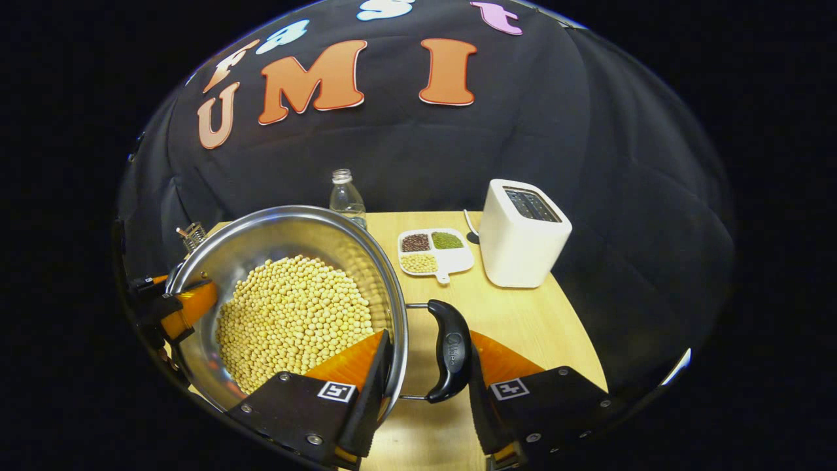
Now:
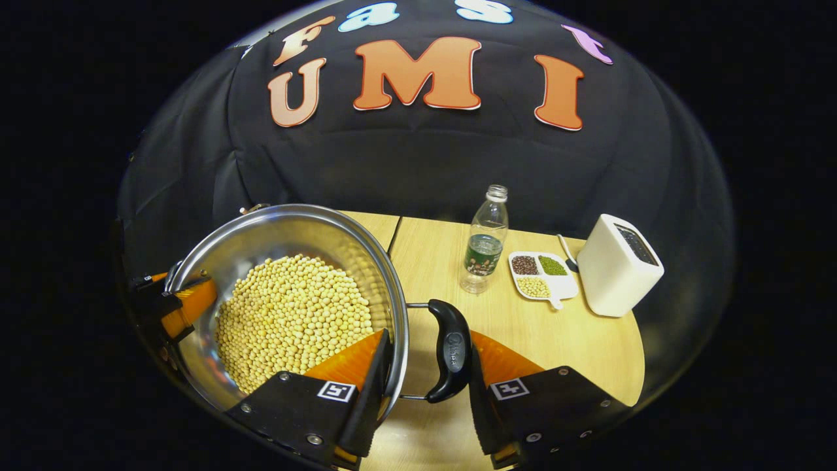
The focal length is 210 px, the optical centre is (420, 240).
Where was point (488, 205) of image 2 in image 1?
[336, 188]
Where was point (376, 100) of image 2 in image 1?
[276, 113]
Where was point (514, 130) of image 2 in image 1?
[400, 117]
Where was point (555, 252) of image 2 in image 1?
[455, 226]
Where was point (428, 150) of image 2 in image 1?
[323, 150]
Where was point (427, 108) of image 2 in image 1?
[318, 112]
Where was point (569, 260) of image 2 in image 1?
[471, 233]
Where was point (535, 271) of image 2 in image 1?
[426, 247]
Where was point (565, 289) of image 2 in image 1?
[457, 262]
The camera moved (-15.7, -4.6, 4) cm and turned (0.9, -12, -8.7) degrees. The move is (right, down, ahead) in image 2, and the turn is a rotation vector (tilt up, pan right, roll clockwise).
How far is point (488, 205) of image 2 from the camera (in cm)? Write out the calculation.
Match in image 1: (336, 188)
Lens distortion: too large to triangulate
Depth by eye ≈ 30.4 cm
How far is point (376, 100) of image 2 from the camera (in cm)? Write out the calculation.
Match in image 1: (276, 113)
Lens distortion: too large to triangulate
Depth by eye ≈ 46.6 cm
